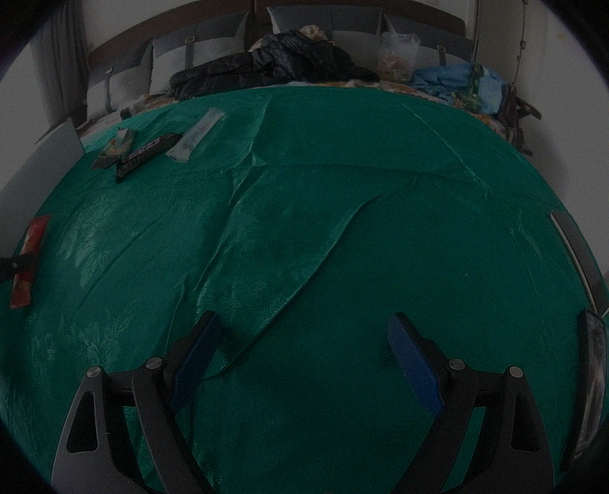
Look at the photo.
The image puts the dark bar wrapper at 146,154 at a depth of 23.5 cm.
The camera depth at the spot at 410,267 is 13.7 cm.
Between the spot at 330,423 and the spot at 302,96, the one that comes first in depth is the spot at 330,423.
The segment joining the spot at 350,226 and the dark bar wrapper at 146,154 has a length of 26.7 cm.
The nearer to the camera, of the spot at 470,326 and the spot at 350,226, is the spot at 470,326.
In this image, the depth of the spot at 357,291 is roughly 12.9 cm.
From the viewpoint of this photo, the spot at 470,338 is 10.5 cm away.
